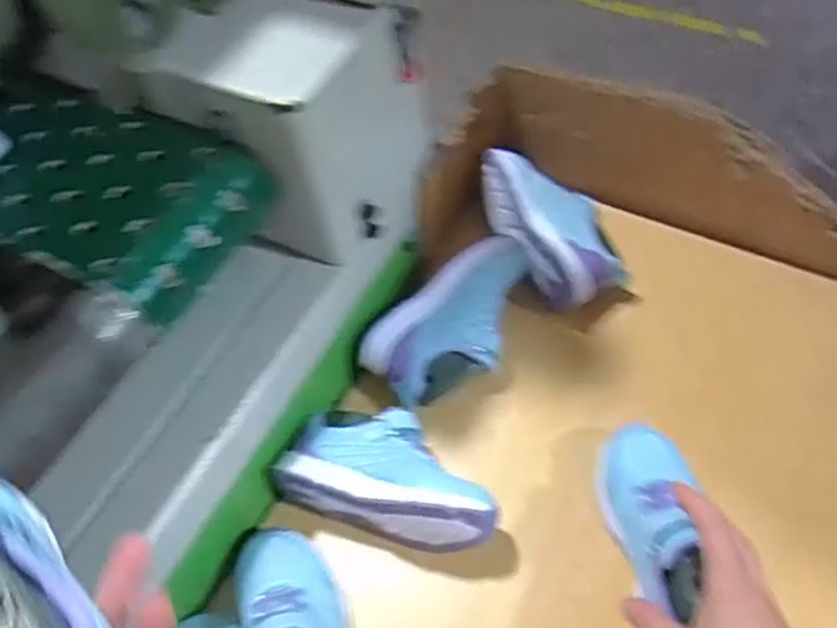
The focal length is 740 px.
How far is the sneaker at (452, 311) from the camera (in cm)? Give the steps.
Edges: (364, 368), (518, 243)
Actual size parallel to the image plane ≈ 17.8 cm
Apparent size = √((518 - 364)² + (368 - 243)²) = 198 px
Depth = focal length × actual size / apparent size = 740 × 17.8 / 198 = 66.5 cm
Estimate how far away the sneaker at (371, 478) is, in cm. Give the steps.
Edges: (285, 451), (496, 526)
Actual size parallel to the image plane ≈ 17.8 cm
Apparent size = √((496 - 285)² + (526 - 451)²) = 224 px
Depth = focal length × actual size / apparent size = 740 × 17.8 / 224 = 58.8 cm
